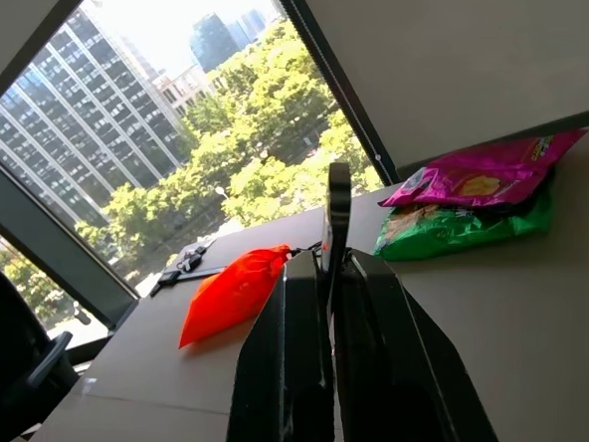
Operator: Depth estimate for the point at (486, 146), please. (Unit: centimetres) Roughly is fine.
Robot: About 49 centimetres.
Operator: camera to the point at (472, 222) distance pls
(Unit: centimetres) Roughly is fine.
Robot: About 40 centimetres from the camera.
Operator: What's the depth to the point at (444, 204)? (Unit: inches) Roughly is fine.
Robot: Looks like 17 inches.
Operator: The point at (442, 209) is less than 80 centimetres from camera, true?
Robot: yes
